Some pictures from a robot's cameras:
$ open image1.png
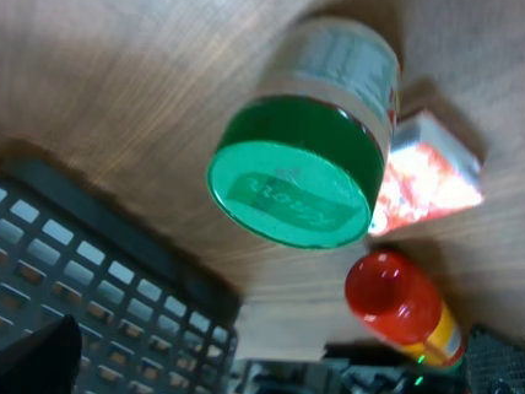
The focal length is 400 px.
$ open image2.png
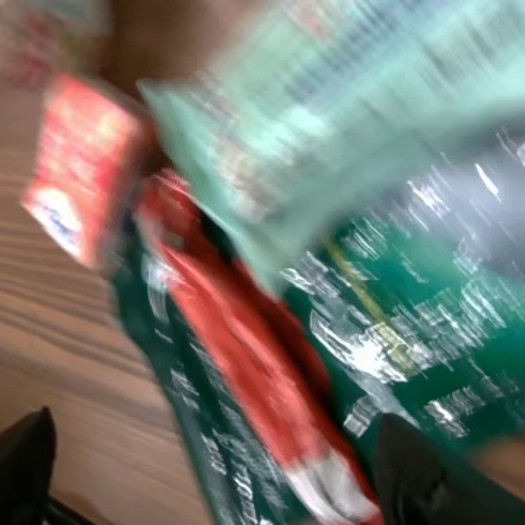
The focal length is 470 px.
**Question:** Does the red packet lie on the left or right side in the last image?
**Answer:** Left

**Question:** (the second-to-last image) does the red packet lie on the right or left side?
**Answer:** Right

